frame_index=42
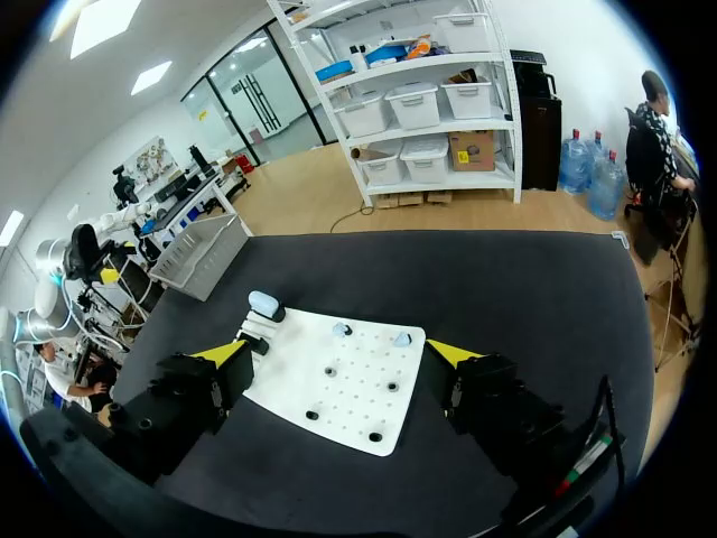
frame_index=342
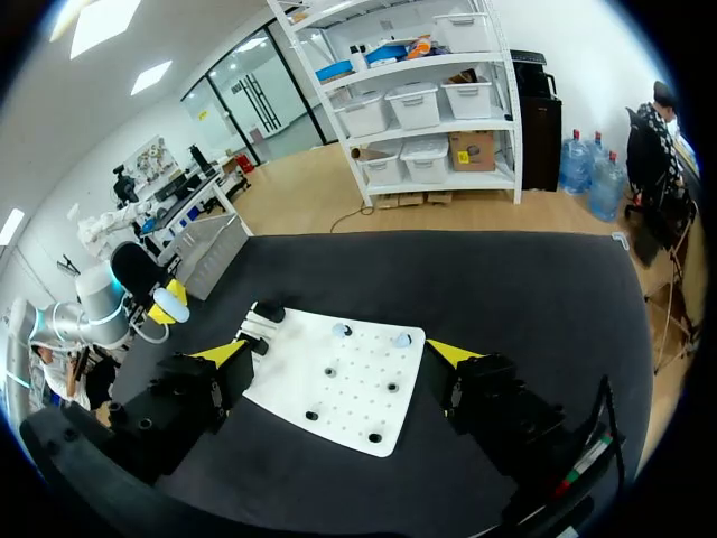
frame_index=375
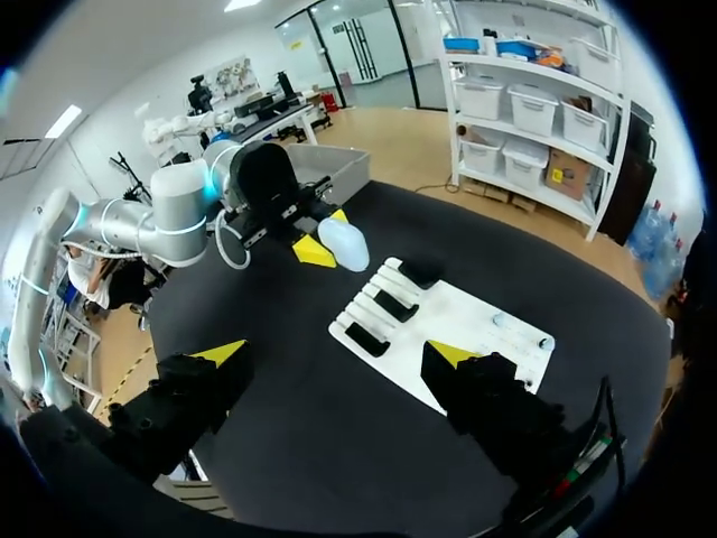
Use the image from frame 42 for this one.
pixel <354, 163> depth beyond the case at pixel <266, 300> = 1231 mm
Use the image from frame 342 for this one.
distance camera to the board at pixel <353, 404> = 234 mm
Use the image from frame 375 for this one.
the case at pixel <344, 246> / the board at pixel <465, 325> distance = 202 mm
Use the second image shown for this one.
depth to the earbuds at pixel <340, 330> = 307 mm
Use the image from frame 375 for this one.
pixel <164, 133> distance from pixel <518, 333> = 1945 mm
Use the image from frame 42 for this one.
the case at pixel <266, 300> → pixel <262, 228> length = 2181 mm
